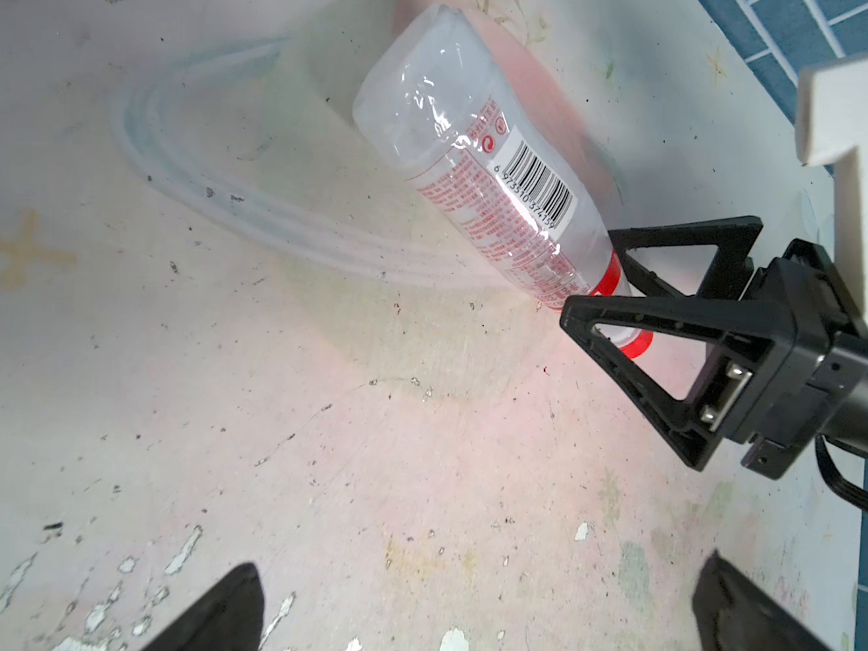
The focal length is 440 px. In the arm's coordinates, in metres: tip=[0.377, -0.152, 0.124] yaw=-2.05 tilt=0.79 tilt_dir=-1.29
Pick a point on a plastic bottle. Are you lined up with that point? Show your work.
Plastic bottle: pixel (438, 113)
Where the gripper would land, going straight down: (311, 465)
Gap right in the image ≈ 0.026 m
Gap up in the image ≈ 0.125 m
Image right, in the arm's axes = (cos(yaw), sin(yaw)) = (cos(-2.05), sin(-2.05)) = (-0.461, -0.887)
Image up, in the arm's axes = (-sin(yaw), cos(yaw)) = (0.887, -0.461)
Move = gap right · image right + gap up · image up = 0.026 · (-0.461, -0.887) + 0.125 · (0.887, -0.461) = (0.099, -0.081) m
Target = tip + move = (0.377, -0.152) + (0.099, -0.081) = (0.476, -0.233) m
Distance to move = √(0.099² + (-0.081)²) = 0.128 m
Lined up (within 0.02 m)? 0.128 ≥ 0.02, so no
